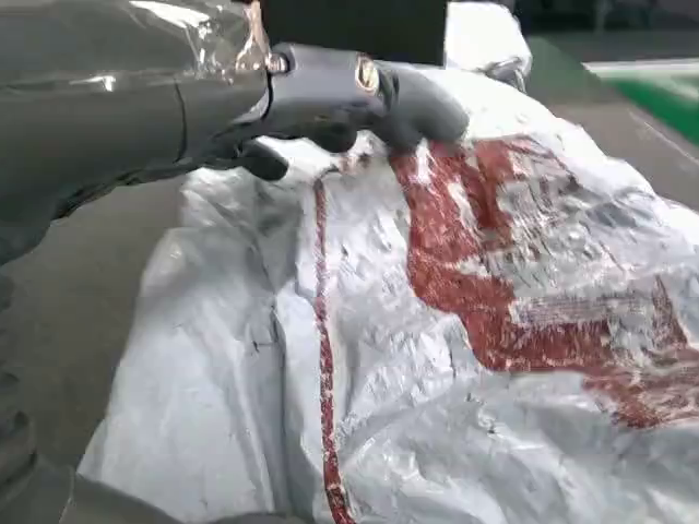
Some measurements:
Q: How far does the camera sit from the surface at (372, 43)?
A) 308 mm
B) 186 mm
A: A) 308 mm
Q: How much distance separates the camera from the surface at (413, 27)?
A) 483 mm
B) 303 mm
A: B) 303 mm
Q: Okay, the surface at (490, 66) versus the surface at (438, 30): which one's closer to the camera?
A) the surface at (438, 30)
B) the surface at (490, 66)
A: A) the surface at (438, 30)
